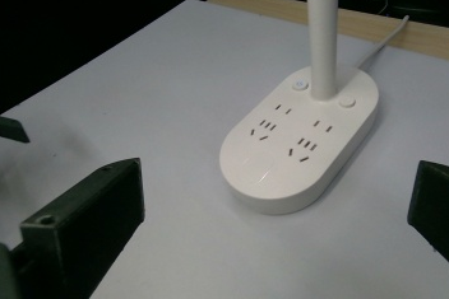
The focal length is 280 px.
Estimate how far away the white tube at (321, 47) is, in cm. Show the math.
Physical size ~ 2.0 cm
Endpoints: (310, 47), (336, 47)
Size in the image = 336 - 310 = 26 px
Distance from the camera = focal length * physical size / size in the image = 280 * 2.0 / 26 = 21.5 cm
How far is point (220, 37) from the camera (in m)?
0.45
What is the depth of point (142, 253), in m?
0.24
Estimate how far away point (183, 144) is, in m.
0.31
